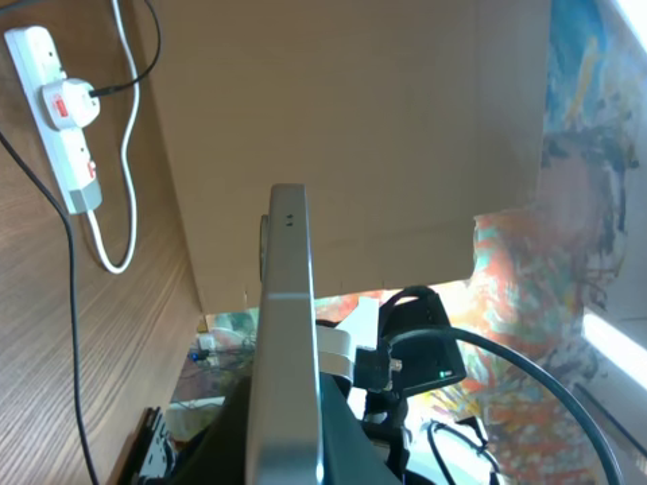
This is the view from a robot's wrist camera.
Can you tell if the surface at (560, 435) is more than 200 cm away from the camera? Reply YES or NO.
YES
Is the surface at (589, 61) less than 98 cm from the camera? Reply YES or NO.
NO
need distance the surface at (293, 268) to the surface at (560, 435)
394.0 cm
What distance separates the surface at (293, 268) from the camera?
9.3 cm
